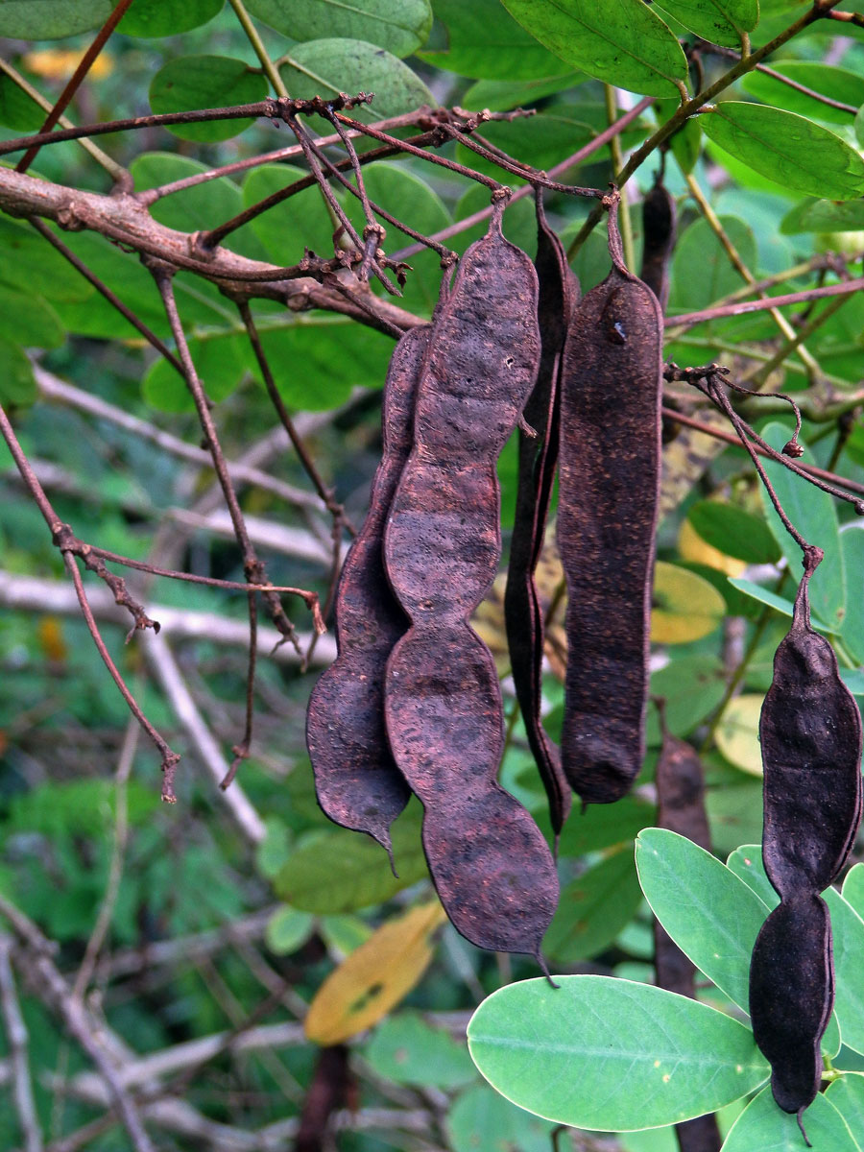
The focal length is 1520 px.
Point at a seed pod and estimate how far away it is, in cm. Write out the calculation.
Position in the image: (443, 605)
Opposite edges: (471, 939), (494, 219)
Span in the image = sqrt((494 - 471)**2 + (939 - 219)**2) = 720 px
Real span ~ 9.6 cm
Depth = focal length * real span / span in the image = 1520 * 9.6 / 720 = 20.3 cm
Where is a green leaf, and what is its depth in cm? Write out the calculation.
Position in the image: (611, 1052)
Opposite edges: (468, 1036), (767, 1070)
Span in the image = sqrt((767 - 468)**2 + (1070 - 1036)**2) = 301 px
Real span ~ 3.9 cm
Depth = focal length * real span / span in the image = 1520 * 3.9 / 301 = 19.7 cm
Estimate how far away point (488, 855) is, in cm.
20.0
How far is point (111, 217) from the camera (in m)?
0.229
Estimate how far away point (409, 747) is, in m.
0.197
